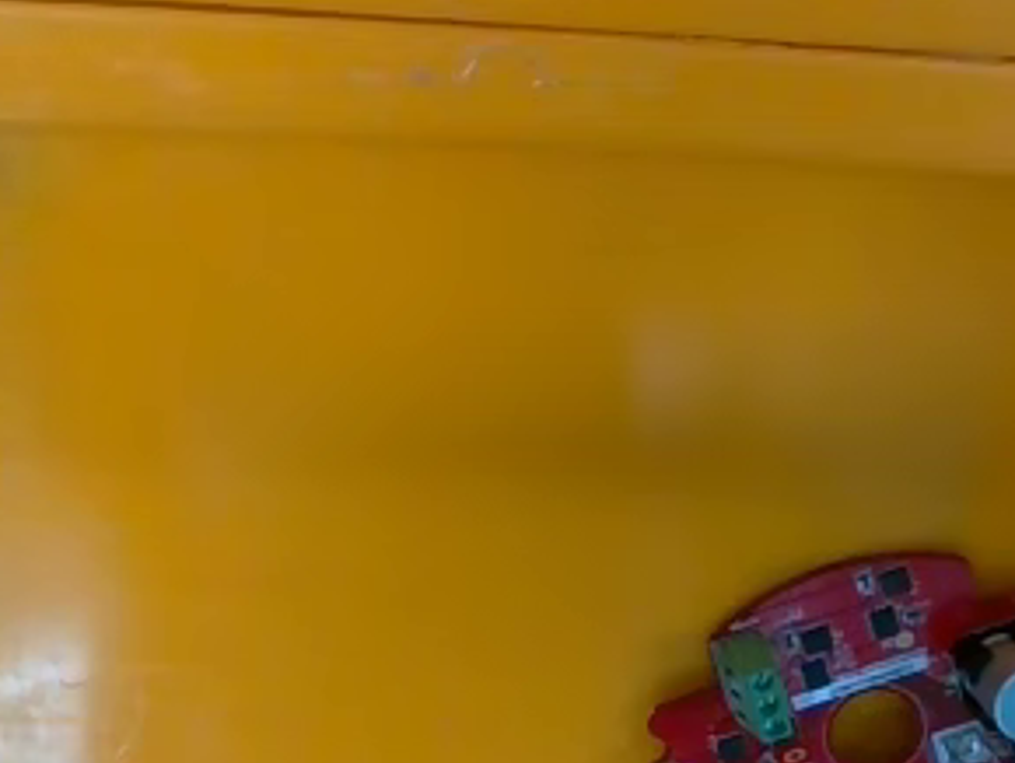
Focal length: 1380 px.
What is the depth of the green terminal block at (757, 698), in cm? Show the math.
True size: about 2.1 cm
Edges: (739, 636), (770, 743)
Apparent size = sqrt((770 - 739)^2 + (743 - 636)^2) = 111 px
Depth = focal length * true size / apparent size = 1380 * 2.1 / 111 = 26.1 cm
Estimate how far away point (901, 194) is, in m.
0.248
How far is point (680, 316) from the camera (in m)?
0.253
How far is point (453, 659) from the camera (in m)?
0.275
